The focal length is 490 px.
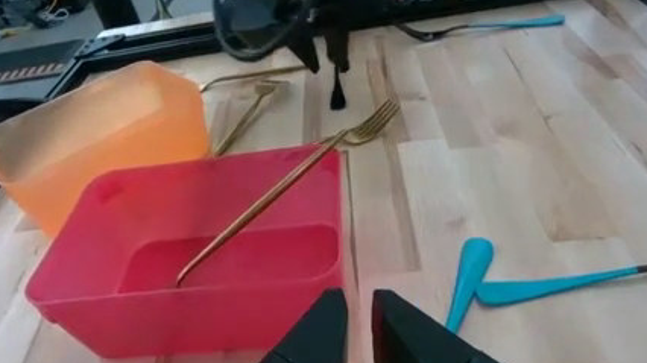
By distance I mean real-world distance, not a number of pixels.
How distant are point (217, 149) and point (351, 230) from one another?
183 millimetres

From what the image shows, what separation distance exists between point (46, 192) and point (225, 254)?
0.166 meters

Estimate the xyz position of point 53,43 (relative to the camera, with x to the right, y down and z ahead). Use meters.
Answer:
(-1.925, -0.980, 3.542)

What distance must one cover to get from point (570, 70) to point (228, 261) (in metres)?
0.390

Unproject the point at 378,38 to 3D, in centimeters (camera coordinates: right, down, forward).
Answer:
(7.0, -17.9, 64.2)

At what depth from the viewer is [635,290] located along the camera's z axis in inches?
11.46

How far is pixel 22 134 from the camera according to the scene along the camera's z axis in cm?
46.9

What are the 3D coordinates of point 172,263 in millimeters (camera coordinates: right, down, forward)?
(-116, 63, 371)

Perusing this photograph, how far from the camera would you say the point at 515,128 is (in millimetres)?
444

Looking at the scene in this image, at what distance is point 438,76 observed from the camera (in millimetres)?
540

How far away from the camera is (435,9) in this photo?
2.181 ft

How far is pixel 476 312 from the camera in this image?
296 mm

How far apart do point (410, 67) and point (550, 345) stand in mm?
369

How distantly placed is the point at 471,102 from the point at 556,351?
278 millimetres

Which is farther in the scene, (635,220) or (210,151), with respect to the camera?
(210,151)

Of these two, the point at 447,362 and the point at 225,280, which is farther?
the point at 225,280

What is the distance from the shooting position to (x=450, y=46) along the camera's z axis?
0.592 meters

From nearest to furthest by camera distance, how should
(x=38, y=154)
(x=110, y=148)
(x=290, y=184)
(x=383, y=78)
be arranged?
1. (x=290, y=184)
2. (x=110, y=148)
3. (x=38, y=154)
4. (x=383, y=78)

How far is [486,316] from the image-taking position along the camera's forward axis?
29.3cm

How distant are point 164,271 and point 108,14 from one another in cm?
181.7

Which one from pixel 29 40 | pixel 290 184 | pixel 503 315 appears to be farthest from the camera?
pixel 29 40

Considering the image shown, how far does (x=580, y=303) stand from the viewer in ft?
0.951

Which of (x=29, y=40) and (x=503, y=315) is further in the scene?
(x=29, y=40)
